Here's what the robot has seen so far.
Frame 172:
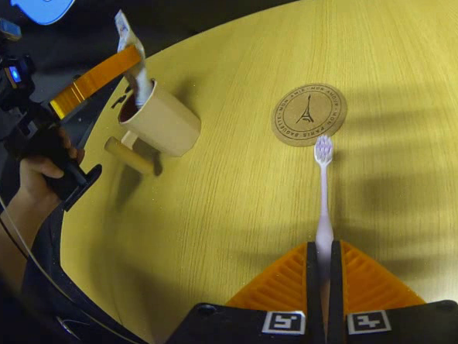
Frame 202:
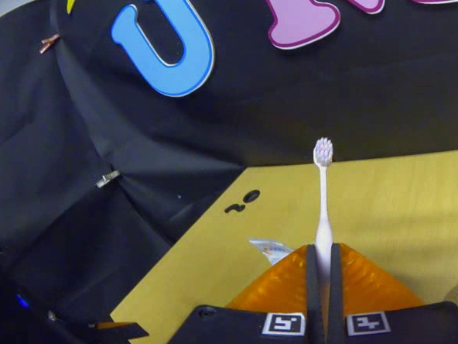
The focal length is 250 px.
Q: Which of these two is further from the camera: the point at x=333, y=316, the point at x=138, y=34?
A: The point at x=138, y=34 is farther.
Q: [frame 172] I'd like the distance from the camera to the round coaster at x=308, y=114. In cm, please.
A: 25.6 centimeters, roughly.
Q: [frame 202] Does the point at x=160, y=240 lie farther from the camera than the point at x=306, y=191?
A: Yes
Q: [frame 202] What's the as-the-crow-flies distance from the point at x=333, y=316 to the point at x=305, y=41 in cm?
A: My estimate is 37.4 centimeters.
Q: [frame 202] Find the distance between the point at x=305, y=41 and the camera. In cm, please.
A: Approximately 31.0 centimeters.
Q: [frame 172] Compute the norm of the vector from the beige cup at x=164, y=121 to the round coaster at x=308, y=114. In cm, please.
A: They're about 17.5 centimeters apart.
